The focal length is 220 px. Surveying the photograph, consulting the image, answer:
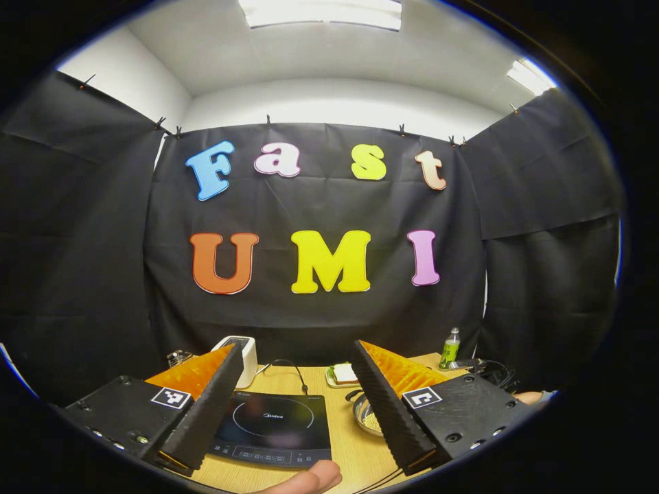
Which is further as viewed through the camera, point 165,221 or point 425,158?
point 425,158

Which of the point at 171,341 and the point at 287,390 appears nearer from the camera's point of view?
the point at 287,390

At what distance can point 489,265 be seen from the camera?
1.044 meters

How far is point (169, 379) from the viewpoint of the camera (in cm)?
6.9

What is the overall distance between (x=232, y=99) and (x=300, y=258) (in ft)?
4.644

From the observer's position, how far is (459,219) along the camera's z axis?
1.110m

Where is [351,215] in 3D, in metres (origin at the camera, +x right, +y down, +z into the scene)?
(0.103, -0.165, 1.014)

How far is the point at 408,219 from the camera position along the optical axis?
1.063 metres

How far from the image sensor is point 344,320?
0.938 meters

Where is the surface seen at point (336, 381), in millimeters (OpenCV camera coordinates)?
(40, 544, 652)

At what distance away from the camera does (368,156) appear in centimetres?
107.9

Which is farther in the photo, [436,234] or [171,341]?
[436,234]

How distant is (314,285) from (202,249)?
543 millimetres

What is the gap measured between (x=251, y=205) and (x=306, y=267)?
408 mm

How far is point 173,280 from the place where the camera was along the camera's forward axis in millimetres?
821

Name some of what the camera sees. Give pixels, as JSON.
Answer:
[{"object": "induction cooktop", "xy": [272, 429]}]

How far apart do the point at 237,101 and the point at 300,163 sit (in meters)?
0.871

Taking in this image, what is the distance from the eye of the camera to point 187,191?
0.900 metres
